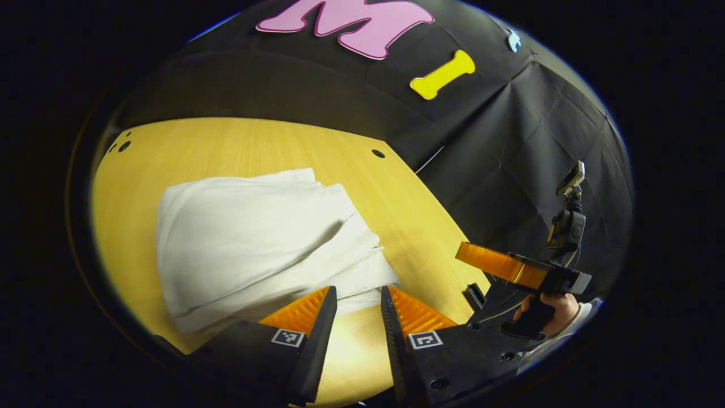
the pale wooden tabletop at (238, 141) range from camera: 32.6 cm.
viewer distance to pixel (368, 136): 66.5 cm.
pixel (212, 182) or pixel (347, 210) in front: Pixel (212, 182).
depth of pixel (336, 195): 34.8 cm.
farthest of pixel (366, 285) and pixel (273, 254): Pixel (366, 285).
